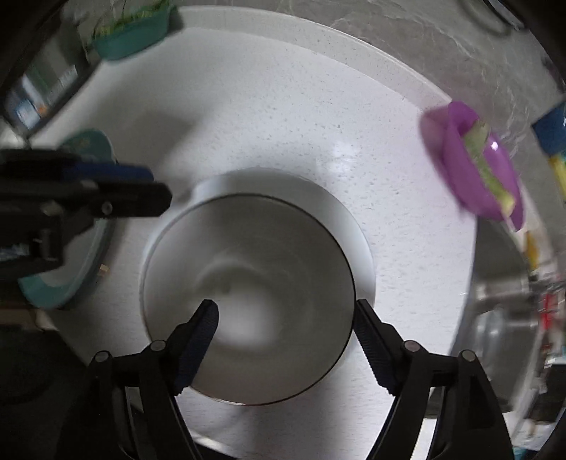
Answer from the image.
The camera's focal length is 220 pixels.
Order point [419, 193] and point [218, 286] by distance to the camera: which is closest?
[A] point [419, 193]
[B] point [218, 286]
B
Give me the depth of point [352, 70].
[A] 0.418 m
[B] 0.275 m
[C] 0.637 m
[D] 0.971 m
B
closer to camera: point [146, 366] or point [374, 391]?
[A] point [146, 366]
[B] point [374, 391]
A
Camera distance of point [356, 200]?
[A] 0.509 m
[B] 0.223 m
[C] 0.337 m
B
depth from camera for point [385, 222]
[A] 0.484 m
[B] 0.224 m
B
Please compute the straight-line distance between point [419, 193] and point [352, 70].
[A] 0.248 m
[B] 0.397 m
A
